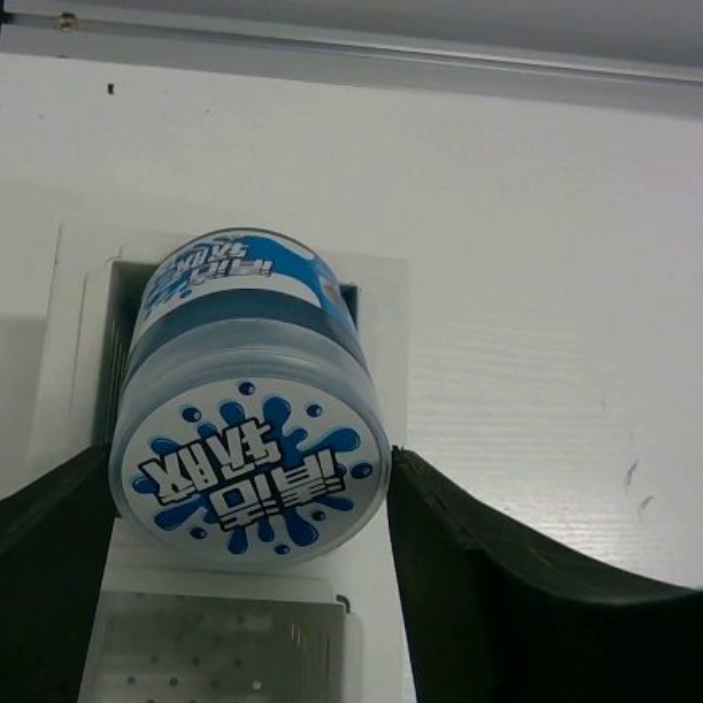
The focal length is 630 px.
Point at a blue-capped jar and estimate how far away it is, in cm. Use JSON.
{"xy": [253, 452], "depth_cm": 12.9}
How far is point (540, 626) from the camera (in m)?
0.063
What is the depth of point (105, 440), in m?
0.178
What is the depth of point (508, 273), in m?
0.344
